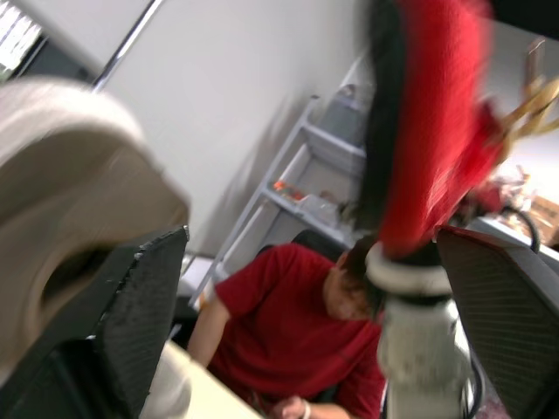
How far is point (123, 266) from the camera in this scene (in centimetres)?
6.9

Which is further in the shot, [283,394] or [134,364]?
[283,394]

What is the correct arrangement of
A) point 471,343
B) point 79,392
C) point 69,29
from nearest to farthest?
point 79,392 < point 471,343 < point 69,29

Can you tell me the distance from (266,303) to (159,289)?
2.946 feet

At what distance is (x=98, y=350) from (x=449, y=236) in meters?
0.091

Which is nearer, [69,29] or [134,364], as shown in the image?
[134,364]

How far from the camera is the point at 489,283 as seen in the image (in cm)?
7.8

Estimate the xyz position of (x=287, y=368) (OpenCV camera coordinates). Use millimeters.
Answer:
(21, 418, 900)

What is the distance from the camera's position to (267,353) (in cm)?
91.5

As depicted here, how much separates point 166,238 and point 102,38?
0.976 m

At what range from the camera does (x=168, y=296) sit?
87 mm

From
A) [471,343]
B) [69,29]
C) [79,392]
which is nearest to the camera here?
[79,392]

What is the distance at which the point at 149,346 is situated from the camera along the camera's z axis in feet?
0.246

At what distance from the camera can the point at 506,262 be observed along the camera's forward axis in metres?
0.073

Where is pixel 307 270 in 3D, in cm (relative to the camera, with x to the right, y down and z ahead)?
(7.6, 17.0, 96.7)

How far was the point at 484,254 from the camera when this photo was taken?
8.1cm

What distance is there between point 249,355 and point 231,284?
0.637 ft

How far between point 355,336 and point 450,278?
2.946 feet

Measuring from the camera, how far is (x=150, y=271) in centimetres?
7.6

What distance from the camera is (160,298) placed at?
0.082m

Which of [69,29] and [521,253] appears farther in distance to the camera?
[69,29]

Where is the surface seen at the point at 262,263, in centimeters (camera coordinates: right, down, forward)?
(-4.9, 15.1, 97.3)
